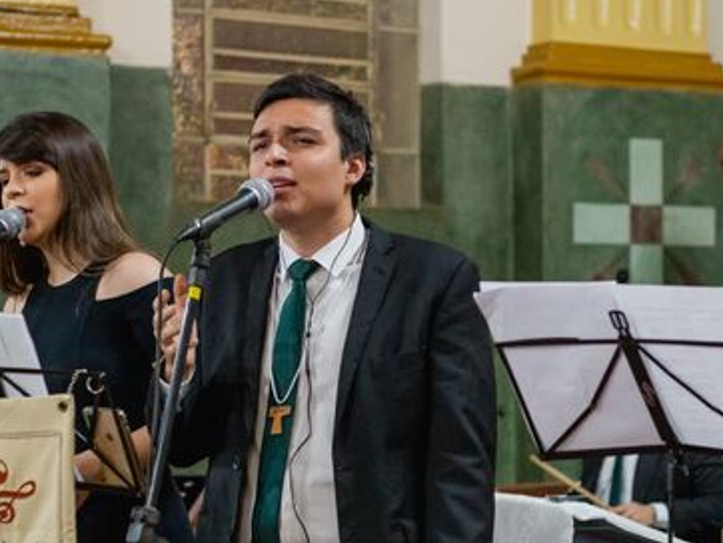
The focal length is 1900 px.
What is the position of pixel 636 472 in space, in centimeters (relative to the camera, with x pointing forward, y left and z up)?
(654, -95, -70)

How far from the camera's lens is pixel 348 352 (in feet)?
11.0

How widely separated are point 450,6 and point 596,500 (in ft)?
10.5

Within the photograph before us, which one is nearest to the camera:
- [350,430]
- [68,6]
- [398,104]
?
[350,430]

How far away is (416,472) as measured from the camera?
3346 millimetres

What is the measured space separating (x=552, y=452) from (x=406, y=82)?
5192mm

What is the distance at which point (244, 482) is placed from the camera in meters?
3.37

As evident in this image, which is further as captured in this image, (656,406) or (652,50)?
(652,50)

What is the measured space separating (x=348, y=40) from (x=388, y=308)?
18.1 feet

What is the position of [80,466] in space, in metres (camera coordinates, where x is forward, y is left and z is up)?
(4.00, 0.59, -0.41)

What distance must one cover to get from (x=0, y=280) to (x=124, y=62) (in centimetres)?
360

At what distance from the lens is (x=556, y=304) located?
3.61 meters

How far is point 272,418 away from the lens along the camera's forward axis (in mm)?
3379

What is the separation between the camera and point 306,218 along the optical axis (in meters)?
3.46

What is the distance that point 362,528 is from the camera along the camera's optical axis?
3252 millimetres

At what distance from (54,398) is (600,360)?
1.06m

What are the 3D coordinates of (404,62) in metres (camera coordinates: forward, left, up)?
(8.87, -0.20, 0.97)

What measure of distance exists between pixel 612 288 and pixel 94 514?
1249 millimetres

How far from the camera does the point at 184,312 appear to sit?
3.22 m

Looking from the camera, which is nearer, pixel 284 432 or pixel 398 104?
pixel 284 432

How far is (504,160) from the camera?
8783 millimetres

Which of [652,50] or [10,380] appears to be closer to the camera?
[10,380]

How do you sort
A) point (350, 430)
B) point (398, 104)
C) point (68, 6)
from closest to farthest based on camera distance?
point (350, 430) → point (68, 6) → point (398, 104)
